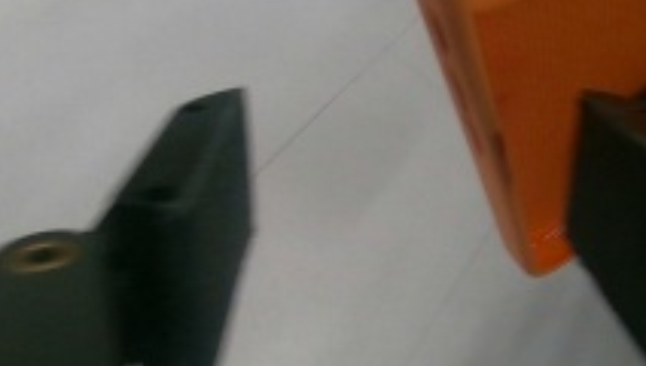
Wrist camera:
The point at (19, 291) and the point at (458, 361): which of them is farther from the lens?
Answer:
point at (458, 361)
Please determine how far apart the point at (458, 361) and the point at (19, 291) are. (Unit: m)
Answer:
0.209
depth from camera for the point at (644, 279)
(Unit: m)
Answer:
0.090
